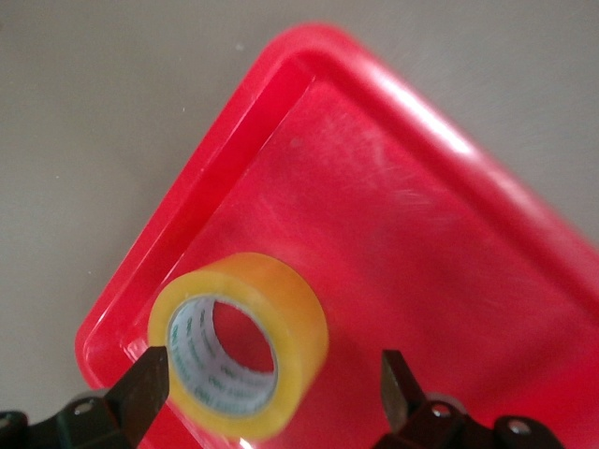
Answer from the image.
tray floor pixel:
x=421, y=234
camera-to-pixel x=320, y=126 distance (meters):
0.228
pixel x=108, y=114 observed depth (meters):
0.290
tape pixel:
x=280, y=308
